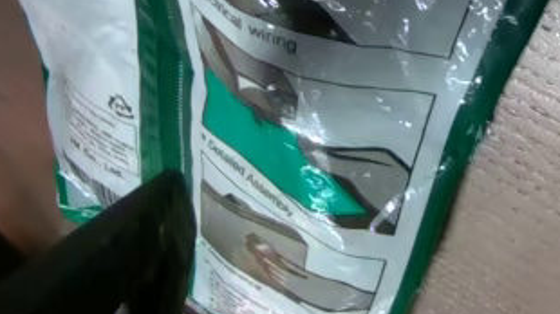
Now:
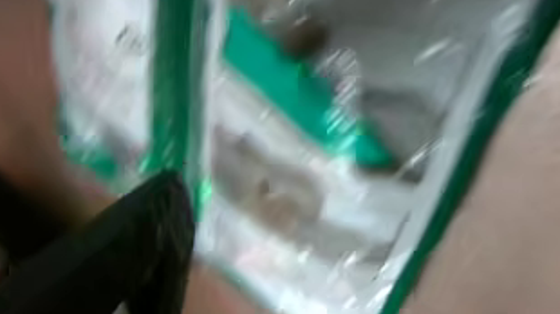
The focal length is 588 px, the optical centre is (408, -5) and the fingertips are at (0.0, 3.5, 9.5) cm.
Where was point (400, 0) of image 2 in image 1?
[357, 67]
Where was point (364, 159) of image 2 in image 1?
[340, 213]
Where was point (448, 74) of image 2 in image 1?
[411, 129]
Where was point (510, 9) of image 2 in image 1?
[459, 70]
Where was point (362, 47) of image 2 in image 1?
[328, 110]
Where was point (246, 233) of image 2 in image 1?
[239, 287]
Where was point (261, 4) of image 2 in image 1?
[234, 74]
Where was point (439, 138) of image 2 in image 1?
[409, 188]
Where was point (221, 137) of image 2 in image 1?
[208, 196]
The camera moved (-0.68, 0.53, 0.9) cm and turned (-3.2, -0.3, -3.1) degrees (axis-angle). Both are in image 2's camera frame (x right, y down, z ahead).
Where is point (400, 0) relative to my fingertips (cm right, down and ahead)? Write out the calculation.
Match in image 1: (357, 67)
Lens distortion: small
Without the rotation = (357, 67) rotated by (3.2, 0.3, 3.1) degrees = (357, 31)
Disparity in x = 357 - 400 = -43 px
Pixels from centre = 357 - 408 = -51 px
Depth = (focal length * move right - pixels from centre * move ahead) / disparity = (588 * (-0.68) - (-51) * 0.9) / (-43) = (-399.84 - (-45.9)) / (-43) = -353.94 / (-43) = 8.2 cm
Right of the camera = (x - centre x) * depth / focal length = (400 - 408) * 8.2 / 588 = -0.1 cm
Down from the camera = (y - centre y) * depth / focal length = (0 - (-5)) * 8.2 / 588 = 0.1 cm
Offset = (right, down, depth) - fingertips = (-0.1, 0.1, 8.2) - (0.0, 3.5, 9.5) = (-0.1, -3.4, -1.3) cm
Would the fingertips close on that exact spot? no
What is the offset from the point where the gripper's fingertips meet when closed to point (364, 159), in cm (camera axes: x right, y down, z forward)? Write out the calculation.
Match in image 1: (340, 213)
Lens distortion: small
Without the rotation = (340, 213) rotated by (3.2, 0.3, 3.1) degrees = (334, 172)
Disparity in x = 334 - 364 = -30 px
Pixels from centre = 334 - 408 = -74 px
Depth = (focal length * move right - pixels from centre * move ahead) / disparity = (588 * (-0.68) - (-74) * 0.9) / (-30) = (-399.84 - (-66.6)) / (-30) = -333.24 / (-30) = 11.1 cm
Right of the camera = (x - centre x) * depth / focal length = (364 - 408) * 11.1 / 588 = -0.8 cm
Down from the camera = (y - centre y) * depth / focal length = (159 - (-5)) * 11.1 / 588 = 3.1 cm
Offset = (right, down, depth) - fingertips = (-0.8, 3.1, 11.1) - (0.0, 3.5, 9.5) = (-0.8, -0.4, 1.6) cm
Would the fingertips close on that exact spot? no
